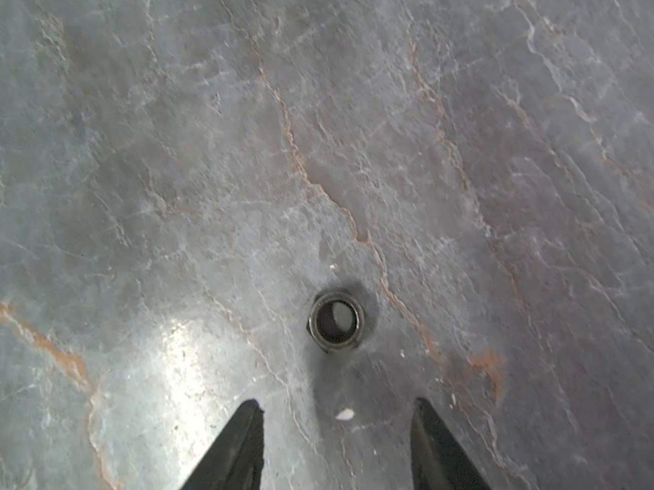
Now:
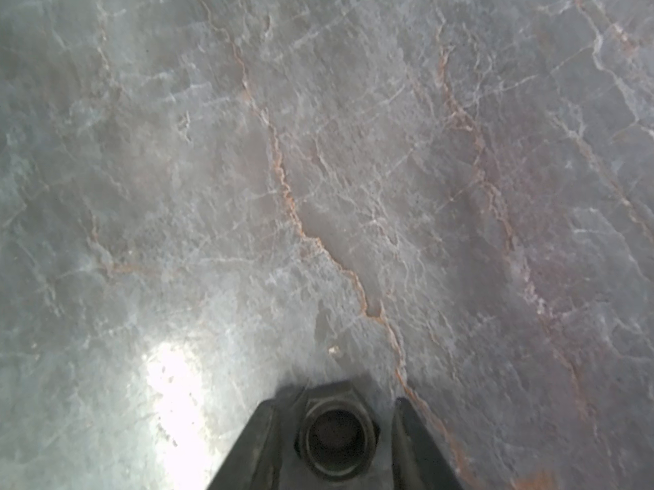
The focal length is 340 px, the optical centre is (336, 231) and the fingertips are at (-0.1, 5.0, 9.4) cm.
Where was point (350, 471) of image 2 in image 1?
[346, 343]
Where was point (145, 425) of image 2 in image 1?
[194, 324]
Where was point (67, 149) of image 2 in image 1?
[127, 122]
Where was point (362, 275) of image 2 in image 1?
[353, 211]
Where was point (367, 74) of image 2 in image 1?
[354, 60]
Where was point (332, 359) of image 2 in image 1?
[332, 273]
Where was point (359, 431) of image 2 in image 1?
[352, 316]
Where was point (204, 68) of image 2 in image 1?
[229, 59]
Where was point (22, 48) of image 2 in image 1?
[90, 47]
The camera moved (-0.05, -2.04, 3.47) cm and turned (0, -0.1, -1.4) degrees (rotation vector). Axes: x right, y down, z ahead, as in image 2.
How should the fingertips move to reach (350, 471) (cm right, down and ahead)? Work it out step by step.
Same point in image 1: (346, 343)
Lens distortion: small
Without the rotation = (346, 343) rotated by (0, 0.1, 1.4) degrees = (344, 343)
Disparity in y = 343 - 471 = -128 px
Pixels from centre = 343 - 231 = 112 px
Depth = (focal length * move down - pixels from centre * move ahead) / disparity = (340 * (-2.04) - 112 * 3.47) / (-128) = (-693.6 - 388.64) / (-128) = -1082.24 / (-128) = 8.5 cm
Right of the camera ≈ 0.4 cm
Down from the camera ≈ 5.6 cm
Offset = (right, down, depth) - fingertips = (0.4, 5.6, 8.5) - (-0.1, 5.0, 9.4) = (0.5, 0.6, -0.9) cm
Is that point where the fingertips would close? yes
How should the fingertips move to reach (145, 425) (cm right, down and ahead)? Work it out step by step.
Same point in image 1: (194, 324)
Lens distortion: small
Without the rotation = (194, 324) rotated by (0, 0.1, 1.4) degrees = (192, 320)
Disparity in y = 320 - 425 = -105 px
Pixels from centre = 320 - 231 = 89 px
Depth = (focal length * move down - pixels from centre * move ahead) / disparity = (340 * (-2.04) - 89 * 3.47) / (-105) = (-693.6 - 308.83) / (-105) = -1002.43 / (-105) = 9.5 cm
Right of the camera ≈ -5.4 cm
Down from the camera ≈ 5.1 cm
Offset = (right, down, depth) - fingertips = (-5.4, 5.1, 9.5) - (-0.1, 5.0, 9.4) = (-5.3, 0.1, 0.1) cm
Is that point where the fingertips would close? no
